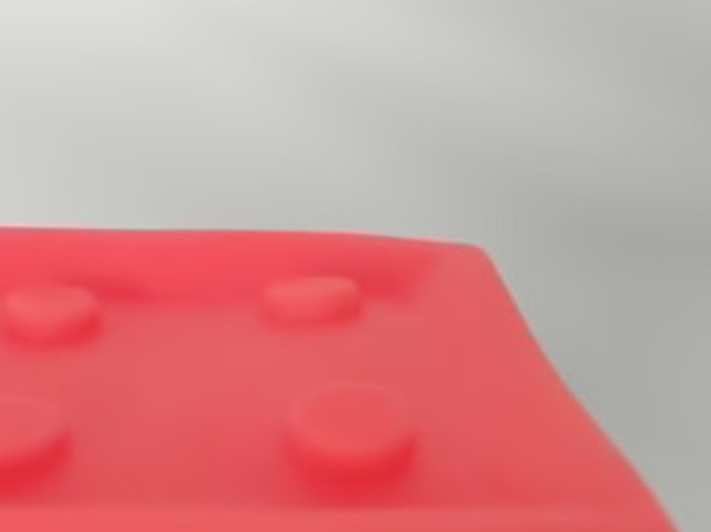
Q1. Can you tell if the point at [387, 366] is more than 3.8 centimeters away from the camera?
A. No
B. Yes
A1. B

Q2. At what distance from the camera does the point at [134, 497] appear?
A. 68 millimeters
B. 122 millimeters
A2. A

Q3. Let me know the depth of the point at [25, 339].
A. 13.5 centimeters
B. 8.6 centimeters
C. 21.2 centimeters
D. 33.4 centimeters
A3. B

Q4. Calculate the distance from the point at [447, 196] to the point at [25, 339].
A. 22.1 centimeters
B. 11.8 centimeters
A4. A

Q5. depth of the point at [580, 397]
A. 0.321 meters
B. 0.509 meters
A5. A

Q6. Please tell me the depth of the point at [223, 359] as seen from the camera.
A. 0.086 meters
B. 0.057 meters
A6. A

